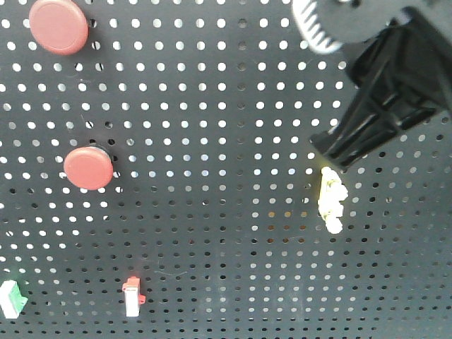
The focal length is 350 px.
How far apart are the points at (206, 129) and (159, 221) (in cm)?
10.4
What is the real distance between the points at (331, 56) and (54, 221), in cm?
29.0
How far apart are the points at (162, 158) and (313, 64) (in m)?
0.148
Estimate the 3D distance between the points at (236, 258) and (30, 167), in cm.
21.3
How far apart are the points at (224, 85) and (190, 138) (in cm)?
5.4
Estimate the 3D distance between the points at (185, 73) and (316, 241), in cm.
20.9
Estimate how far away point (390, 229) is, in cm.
34.9
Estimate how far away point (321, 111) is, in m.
0.291
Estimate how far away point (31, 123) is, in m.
0.290
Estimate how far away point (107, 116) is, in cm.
28.8
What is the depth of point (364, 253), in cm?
36.1
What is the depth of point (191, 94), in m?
0.282
